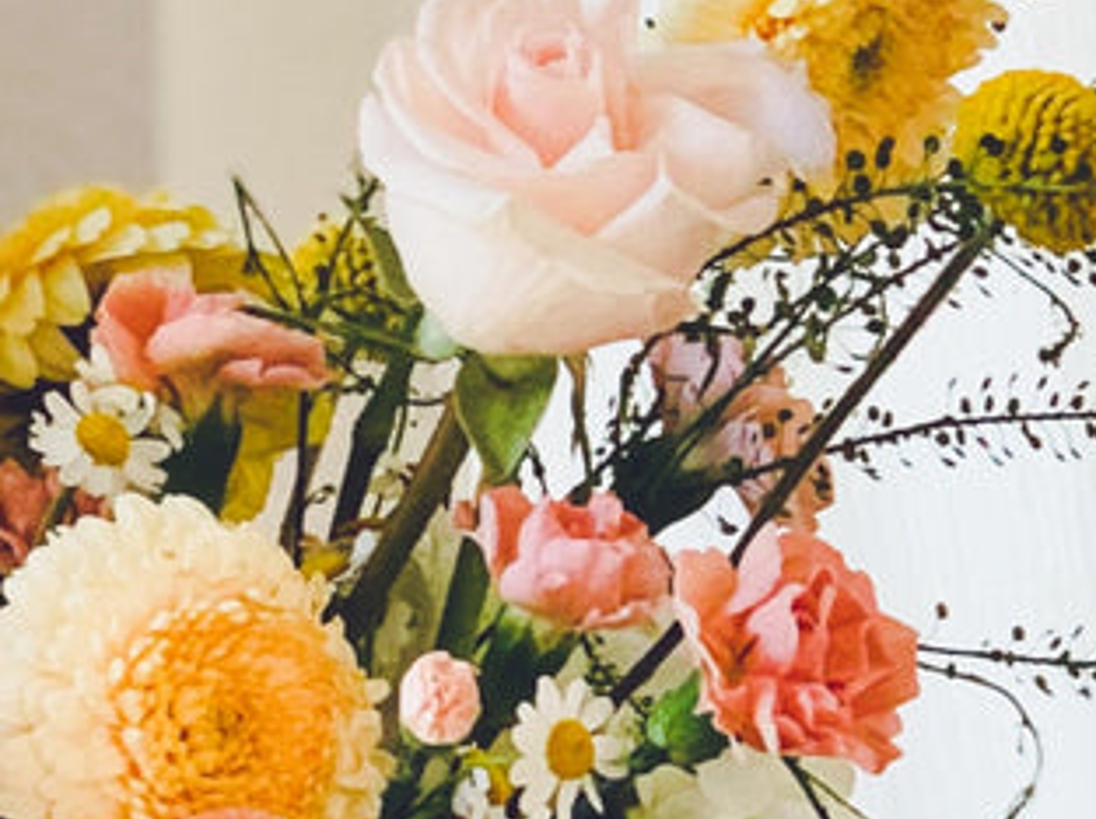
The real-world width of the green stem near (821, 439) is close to 0.004 m.
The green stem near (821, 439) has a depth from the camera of 0.693 m.
